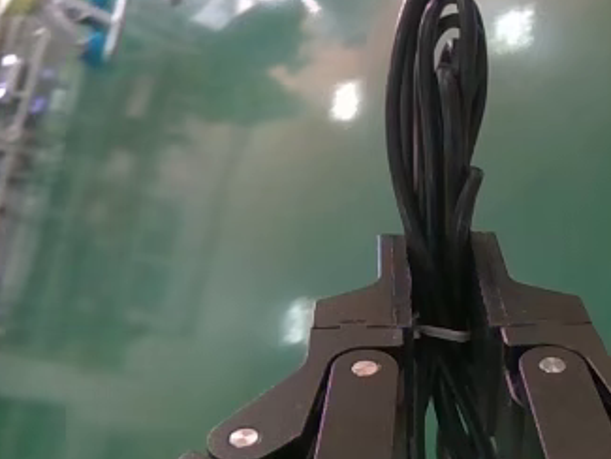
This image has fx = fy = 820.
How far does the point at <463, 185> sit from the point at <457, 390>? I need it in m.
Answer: 0.040 m
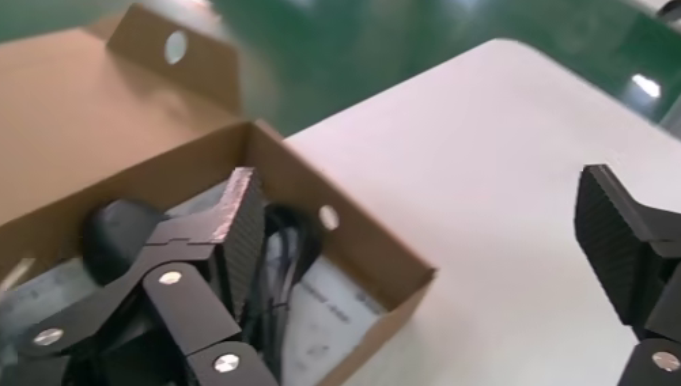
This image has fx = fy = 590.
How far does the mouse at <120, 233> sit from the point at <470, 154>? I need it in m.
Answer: 0.330 m
